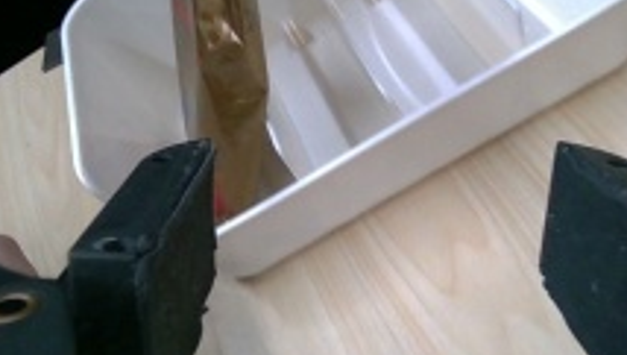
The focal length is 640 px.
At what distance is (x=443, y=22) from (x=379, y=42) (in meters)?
0.036

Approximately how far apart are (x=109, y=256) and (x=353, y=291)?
20.6 centimetres

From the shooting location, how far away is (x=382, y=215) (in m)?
0.284

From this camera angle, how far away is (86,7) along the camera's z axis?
307mm

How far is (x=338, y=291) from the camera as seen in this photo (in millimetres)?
273

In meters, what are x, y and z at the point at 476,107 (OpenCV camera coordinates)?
(0.063, -0.028, 0.246)

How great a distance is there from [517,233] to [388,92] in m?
0.101

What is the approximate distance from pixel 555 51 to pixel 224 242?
14.6 cm

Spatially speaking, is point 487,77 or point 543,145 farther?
point 543,145

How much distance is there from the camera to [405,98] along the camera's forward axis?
311 millimetres

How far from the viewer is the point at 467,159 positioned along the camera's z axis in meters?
0.280

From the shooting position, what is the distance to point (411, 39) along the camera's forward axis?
32.9 cm

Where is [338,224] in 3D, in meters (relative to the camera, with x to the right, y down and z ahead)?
(0.011, 0.020, 0.276)

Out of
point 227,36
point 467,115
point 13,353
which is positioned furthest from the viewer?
point 467,115

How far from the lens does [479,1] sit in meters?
0.273

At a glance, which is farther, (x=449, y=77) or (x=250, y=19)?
(x=449, y=77)

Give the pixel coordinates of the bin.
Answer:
[578, 7]

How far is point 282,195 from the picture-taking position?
244 millimetres
